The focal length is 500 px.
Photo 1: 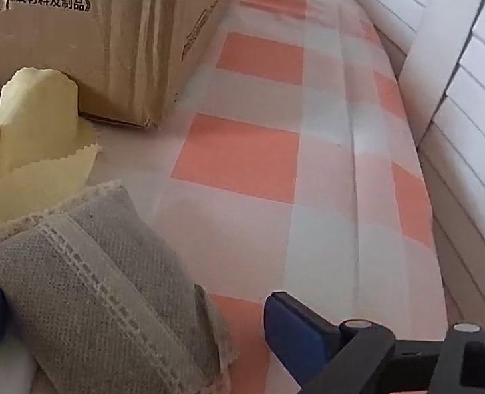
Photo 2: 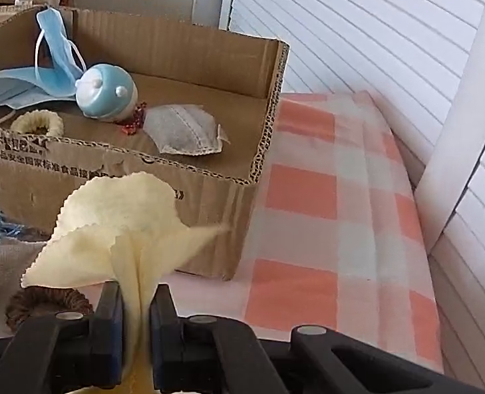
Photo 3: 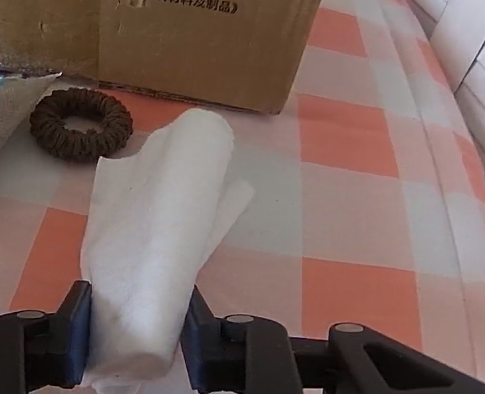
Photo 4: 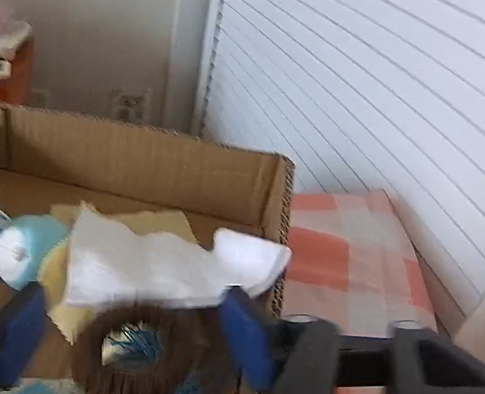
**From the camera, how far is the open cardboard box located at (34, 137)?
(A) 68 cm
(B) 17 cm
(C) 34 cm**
C

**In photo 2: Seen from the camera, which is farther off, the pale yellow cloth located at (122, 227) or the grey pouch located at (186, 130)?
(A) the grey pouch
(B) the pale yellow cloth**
A

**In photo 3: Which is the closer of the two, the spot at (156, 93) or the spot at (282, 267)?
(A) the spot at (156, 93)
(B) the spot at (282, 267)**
B

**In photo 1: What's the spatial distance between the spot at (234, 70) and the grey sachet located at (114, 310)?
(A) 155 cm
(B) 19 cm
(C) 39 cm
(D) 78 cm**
B

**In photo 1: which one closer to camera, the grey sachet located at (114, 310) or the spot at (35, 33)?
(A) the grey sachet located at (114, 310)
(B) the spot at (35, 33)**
A

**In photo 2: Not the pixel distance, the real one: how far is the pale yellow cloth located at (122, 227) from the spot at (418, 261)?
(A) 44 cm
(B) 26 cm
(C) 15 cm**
B

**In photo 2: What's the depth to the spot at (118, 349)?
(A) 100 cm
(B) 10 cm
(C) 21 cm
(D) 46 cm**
B

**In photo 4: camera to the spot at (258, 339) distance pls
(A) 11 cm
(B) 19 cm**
A

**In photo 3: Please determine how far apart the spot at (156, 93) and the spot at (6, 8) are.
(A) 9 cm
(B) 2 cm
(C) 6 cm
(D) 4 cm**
A

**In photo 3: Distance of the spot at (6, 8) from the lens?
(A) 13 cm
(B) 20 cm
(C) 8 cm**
B

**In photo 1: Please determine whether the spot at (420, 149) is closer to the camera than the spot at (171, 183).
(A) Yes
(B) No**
B

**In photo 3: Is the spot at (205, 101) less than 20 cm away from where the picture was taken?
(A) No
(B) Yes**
A

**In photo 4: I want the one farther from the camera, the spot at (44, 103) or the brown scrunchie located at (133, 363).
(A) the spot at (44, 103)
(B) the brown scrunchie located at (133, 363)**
A

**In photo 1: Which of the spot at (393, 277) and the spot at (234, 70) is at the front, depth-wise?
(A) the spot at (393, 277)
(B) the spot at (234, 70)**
A

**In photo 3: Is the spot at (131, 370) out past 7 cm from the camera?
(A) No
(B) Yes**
B

